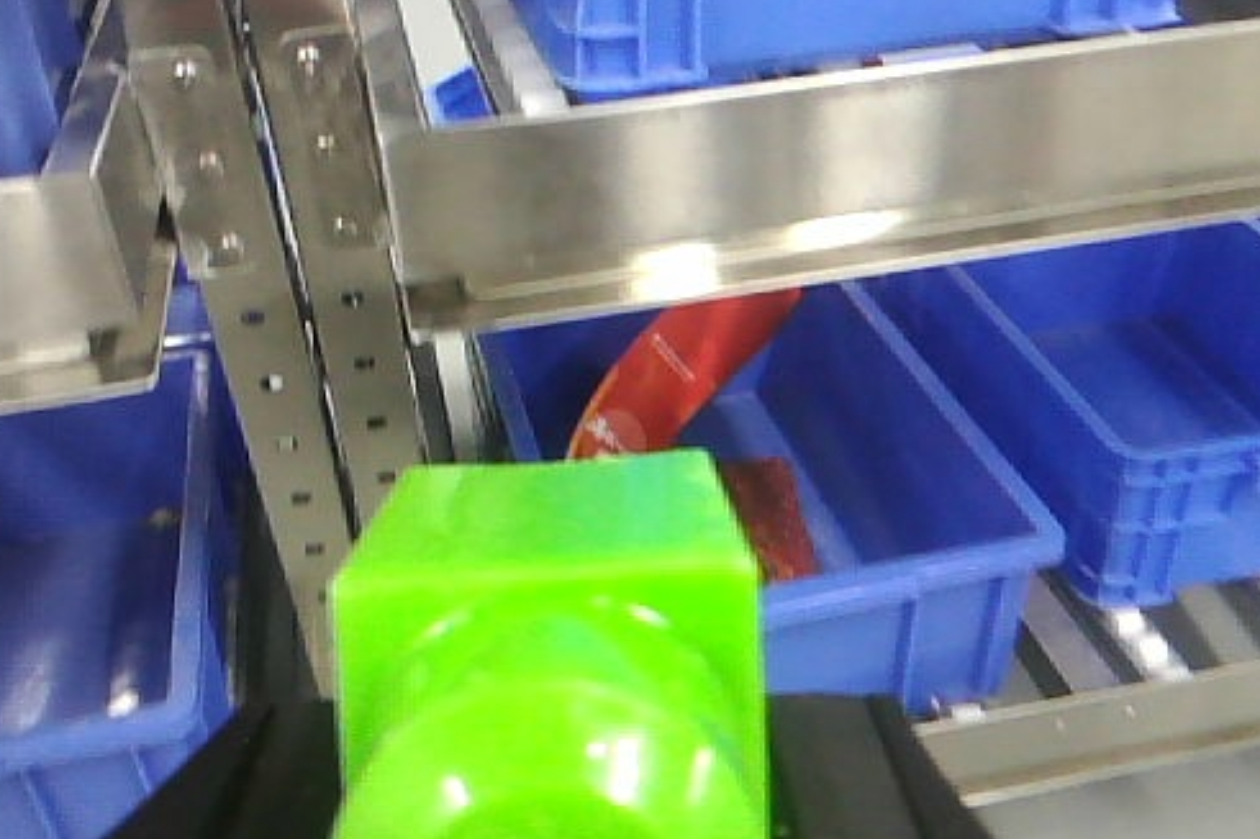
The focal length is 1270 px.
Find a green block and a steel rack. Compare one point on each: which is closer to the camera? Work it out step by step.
Green block: at (540, 635), depth ≈ 9.2 cm
Steel rack: at (783, 180), depth ≈ 61.6 cm
Comparison: 9.2 < 61.6
Answer: green block
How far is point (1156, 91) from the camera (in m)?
0.622
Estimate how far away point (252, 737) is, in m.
0.105
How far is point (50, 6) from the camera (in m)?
0.605
